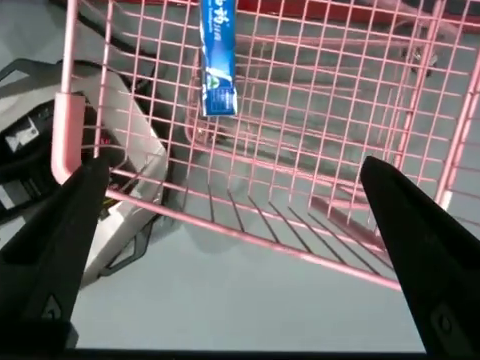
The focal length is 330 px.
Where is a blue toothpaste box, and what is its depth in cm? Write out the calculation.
Location: (217, 55)
Edges: (203, 58), (234, 58)
Span in pixels = 234 - 203 = 31 px
Physical span ~ 3.2 cm
Distance from the camera = focal length * physical span / span in pixels = 330 * 3.2 / 31 = 34.1 cm
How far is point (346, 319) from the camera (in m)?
0.962
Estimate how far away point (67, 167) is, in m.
0.280
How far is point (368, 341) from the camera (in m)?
0.974
